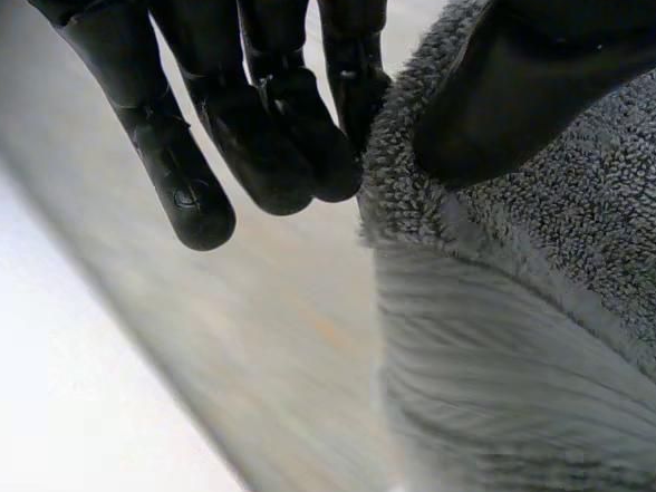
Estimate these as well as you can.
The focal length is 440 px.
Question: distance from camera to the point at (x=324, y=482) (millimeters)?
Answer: 536

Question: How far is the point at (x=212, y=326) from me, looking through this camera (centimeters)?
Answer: 59.1

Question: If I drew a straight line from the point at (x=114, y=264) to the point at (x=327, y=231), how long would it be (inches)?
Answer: 12.8

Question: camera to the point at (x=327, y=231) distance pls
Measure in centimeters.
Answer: 54.4

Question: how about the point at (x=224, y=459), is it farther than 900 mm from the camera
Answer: no

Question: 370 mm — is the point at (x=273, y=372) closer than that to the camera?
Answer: no

